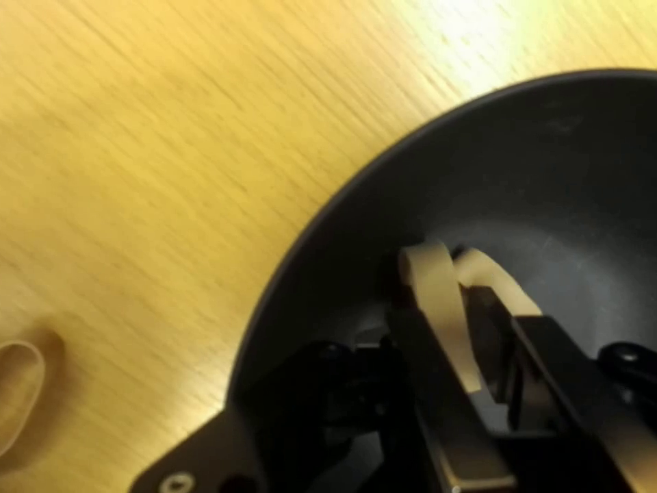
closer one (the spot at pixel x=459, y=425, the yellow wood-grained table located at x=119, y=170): The spot at pixel x=459, y=425
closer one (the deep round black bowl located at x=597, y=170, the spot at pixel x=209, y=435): The spot at pixel x=209, y=435
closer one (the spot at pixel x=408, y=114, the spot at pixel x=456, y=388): The spot at pixel x=456, y=388
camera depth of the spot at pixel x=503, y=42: 161 mm
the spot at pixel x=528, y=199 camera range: 154 mm
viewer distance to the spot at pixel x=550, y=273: 170 mm
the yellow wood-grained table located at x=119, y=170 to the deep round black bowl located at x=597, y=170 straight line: 145 mm
